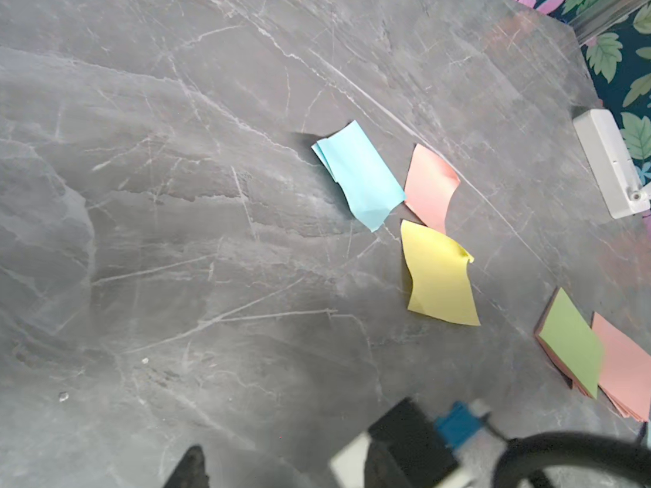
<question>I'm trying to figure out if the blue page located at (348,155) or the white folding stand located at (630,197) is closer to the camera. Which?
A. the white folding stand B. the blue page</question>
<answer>B.</answer>
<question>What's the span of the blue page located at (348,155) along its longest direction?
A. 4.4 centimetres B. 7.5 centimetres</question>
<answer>B.</answer>
